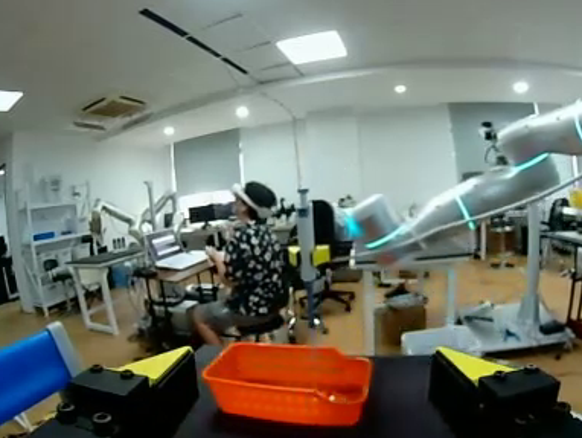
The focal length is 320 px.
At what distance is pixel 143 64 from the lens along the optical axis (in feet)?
8.971

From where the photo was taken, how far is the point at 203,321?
2.046 meters

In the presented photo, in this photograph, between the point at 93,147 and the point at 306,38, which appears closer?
the point at 306,38

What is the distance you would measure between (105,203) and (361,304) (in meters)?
2.620

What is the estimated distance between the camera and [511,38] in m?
2.329

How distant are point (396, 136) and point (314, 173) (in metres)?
1.496

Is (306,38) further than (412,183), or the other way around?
(412,183)

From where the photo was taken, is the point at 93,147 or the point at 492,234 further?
the point at 93,147

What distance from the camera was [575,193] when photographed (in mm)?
3235

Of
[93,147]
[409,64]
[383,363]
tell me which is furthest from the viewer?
[93,147]

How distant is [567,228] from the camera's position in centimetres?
292.1

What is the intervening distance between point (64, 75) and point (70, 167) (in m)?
2.241

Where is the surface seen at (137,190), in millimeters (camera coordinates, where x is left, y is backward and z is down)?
(2852, -5536, -558)

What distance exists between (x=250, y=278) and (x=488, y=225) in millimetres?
3875

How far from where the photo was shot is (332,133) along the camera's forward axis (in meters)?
5.193

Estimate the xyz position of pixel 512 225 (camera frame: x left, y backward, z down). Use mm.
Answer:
(-3270, -3983, 57)

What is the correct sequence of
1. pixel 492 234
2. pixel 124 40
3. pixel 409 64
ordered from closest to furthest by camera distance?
pixel 124 40, pixel 409 64, pixel 492 234

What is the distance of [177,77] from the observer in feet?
10.596

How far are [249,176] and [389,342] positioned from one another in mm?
4283

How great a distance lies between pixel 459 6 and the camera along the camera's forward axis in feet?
6.488

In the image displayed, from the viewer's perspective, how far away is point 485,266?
12.528ft

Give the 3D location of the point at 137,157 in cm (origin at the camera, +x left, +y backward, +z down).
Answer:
(291.0, -558.5, -117.2)

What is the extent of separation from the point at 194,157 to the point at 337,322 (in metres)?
4.618
